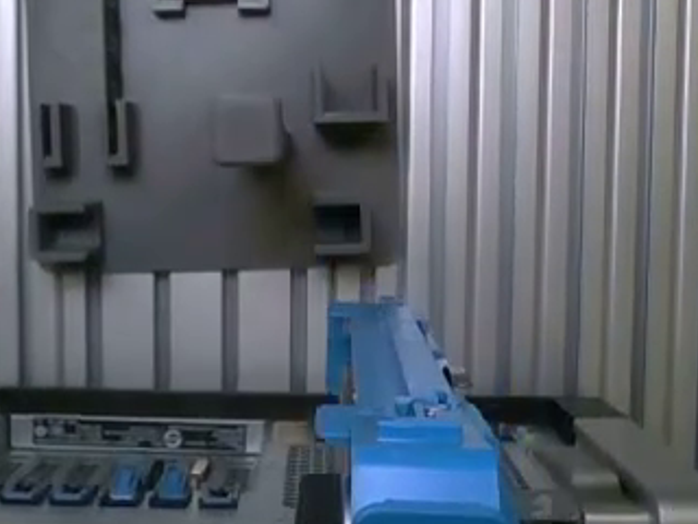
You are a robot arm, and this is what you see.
Q1. How far back from the lens is pixel (31, 378)?
(A) 27.6 inches (B) 39.8 inches (C) 19.2 inches
A1. (C) 19.2 inches

Q2. What's the camera's distance to pixel (393, 507)?
(A) 6.9 inches (B) 4.4 inches
A2. (B) 4.4 inches

Q3. Length of the straight line joining pixel (70, 335) and pixel (147, 118)?
(A) 2.5 inches (B) 10.4 inches (C) 5.1 inches
A3. (C) 5.1 inches

Q4. Camera-to-pixel (552, 199) range?
(A) 54.5 inches (B) 90.8 inches (C) 19.6 inches (D) 32.7 inches
A4. (C) 19.6 inches

Q5. is pixel (138, 415) closer than 8 inches to the camera
(A) No (B) Yes
A5. (A) No

